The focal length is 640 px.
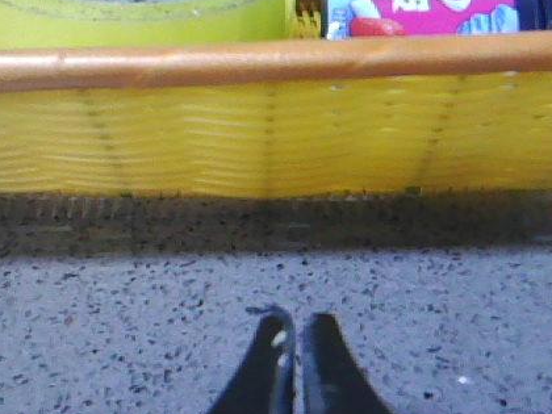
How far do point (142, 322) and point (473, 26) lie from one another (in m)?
0.135

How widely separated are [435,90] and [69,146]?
0.314 feet

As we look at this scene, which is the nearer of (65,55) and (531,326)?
(65,55)

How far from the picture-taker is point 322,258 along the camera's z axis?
19.5 centimetres

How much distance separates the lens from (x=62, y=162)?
0.181 m

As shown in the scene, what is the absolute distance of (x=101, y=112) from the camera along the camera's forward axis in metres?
0.156

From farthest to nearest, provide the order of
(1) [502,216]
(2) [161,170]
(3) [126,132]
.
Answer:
(1) [502,216], (2) [161,170], (3) [126,132]

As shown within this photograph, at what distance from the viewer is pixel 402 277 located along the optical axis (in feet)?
0.620

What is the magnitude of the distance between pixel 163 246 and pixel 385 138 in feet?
0.250

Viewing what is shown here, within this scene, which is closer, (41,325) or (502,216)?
(41,325)

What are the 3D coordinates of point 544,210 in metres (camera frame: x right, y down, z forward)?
(0.088, 0.001, 0.210)

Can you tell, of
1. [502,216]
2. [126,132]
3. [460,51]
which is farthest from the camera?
[502,216]

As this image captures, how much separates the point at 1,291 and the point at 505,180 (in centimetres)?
15.2

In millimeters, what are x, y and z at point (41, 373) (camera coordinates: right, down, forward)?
(-59, 42, 166)

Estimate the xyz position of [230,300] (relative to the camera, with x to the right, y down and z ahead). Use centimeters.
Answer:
(-1.3, 2.6, 18.3)

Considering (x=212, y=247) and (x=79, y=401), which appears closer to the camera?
(x=79, y=401)

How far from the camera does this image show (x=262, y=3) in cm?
20.4

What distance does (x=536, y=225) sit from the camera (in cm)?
20.5

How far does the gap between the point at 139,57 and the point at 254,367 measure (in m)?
0.078

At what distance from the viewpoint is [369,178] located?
0.633 feet

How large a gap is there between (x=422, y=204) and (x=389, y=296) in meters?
0.042

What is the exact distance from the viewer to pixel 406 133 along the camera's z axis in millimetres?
168

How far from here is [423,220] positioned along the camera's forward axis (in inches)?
8.16
